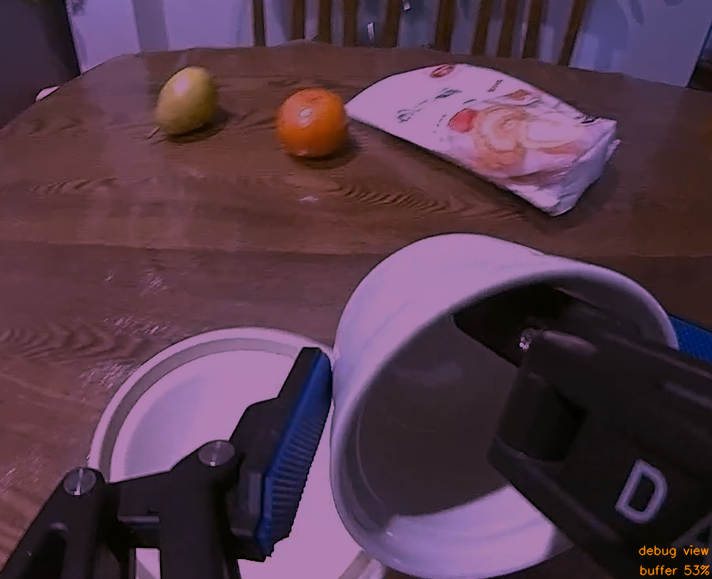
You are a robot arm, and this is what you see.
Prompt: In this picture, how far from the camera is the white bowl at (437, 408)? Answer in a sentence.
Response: Judging by eye, the white bowl at (437, 408) is 0.143 m from the camera.

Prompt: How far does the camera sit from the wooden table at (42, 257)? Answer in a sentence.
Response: The camera depth at the wooden table at (42, 257) is 0.329 m.

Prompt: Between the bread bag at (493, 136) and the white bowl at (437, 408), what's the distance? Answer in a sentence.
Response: The white bowl at (437, 408) lies at a distance from the bread bag at (493, 136) of about 0.266 m.

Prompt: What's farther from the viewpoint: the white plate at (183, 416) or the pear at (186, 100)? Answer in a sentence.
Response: When the white plate at (183, 416) and the pear at (186, 100) are compared by camera distance, the farther is the pear.

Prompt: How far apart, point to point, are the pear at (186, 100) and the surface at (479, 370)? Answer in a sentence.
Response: Measured in 3D, the distance from the pear at (186, 100) to the surface at (479, 370) is 0.358 m.

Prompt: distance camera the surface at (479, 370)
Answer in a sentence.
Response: The z-distance from the camera to the surface at (479, 370) is 0.144 m.

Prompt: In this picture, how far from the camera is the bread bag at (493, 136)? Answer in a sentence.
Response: The distance from the camera to the bread bag at (493, 136) comes out to 0.346 m.

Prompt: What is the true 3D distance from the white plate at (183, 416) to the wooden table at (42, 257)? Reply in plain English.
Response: Straight-line distance, the white plate at (183, 416) to the wooden table at (42, 257): 0.221 m.

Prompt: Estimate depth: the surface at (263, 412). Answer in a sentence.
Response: The surface at (263, 412) has a depth from the camera of 0.095 m.

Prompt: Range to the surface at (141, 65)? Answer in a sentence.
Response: The distance between the lens and the surface at (141, 65) is 0.516 m.

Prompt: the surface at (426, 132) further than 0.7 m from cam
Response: No.

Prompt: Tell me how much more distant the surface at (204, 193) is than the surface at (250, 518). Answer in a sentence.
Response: From the camera, the surface at (204, 193) is more distant than the surface at (250, 518) by 0.299 m.

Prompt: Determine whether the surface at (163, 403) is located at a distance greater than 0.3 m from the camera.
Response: No.

